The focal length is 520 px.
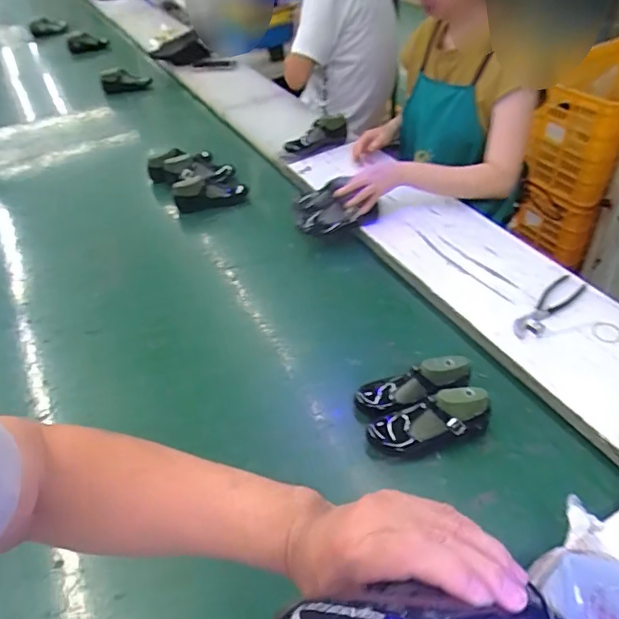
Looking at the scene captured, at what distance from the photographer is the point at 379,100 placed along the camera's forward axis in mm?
2010

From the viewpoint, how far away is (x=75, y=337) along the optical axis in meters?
1.09

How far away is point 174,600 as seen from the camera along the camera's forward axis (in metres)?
0.68

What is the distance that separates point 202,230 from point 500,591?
1237mm

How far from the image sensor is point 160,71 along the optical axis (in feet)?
8.60

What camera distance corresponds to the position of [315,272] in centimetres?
122.1

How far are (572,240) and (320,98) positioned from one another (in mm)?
1123

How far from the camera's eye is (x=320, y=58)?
5.715ft

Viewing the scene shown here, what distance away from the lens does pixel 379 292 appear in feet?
3.63

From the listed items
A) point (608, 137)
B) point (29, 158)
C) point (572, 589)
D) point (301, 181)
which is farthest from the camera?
point (29, 158)

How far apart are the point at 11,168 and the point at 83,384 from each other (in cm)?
147.4

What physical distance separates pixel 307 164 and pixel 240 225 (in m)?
0.28

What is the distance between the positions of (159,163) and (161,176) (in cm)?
4.2

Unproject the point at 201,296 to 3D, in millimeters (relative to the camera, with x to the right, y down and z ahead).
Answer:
(-241, -29, 1163)

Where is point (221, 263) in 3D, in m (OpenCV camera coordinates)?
(-0.209, -0.108, 1.236)

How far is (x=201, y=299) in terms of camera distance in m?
1.15

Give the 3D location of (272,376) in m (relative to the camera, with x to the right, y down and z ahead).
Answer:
(-0.067, 0.121, 0.945)

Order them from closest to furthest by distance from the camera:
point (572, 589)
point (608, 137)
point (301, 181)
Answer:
point (572, 589) < point (301, 181) < point (608, 137)

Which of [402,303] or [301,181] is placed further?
[301,181]

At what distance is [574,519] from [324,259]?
757mm

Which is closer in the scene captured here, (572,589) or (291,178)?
(572,589)

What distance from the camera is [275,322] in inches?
42.48

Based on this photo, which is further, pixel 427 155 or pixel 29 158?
pixel 29 158
